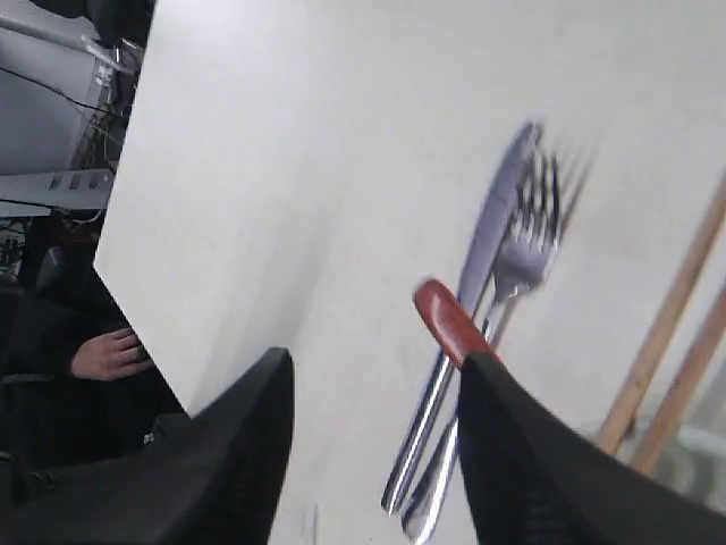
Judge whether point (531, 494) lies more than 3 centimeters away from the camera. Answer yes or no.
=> Yes.
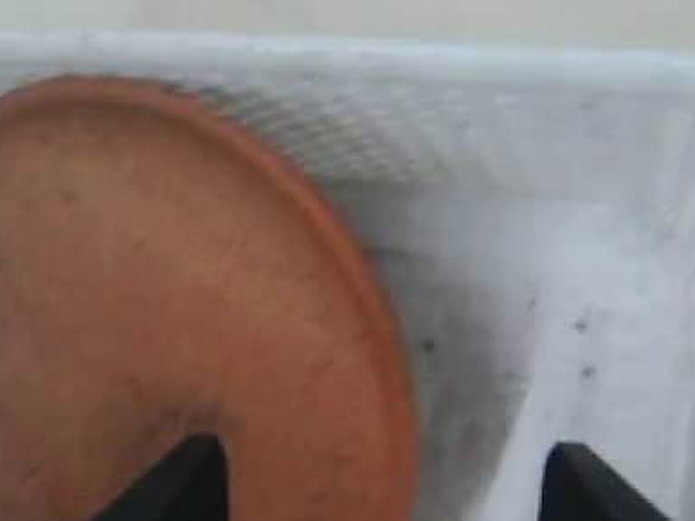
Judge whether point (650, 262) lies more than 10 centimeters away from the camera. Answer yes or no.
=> Yes.
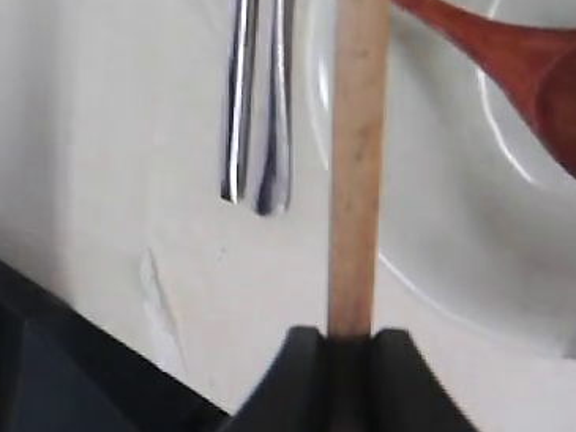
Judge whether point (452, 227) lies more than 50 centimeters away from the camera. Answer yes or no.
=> No.
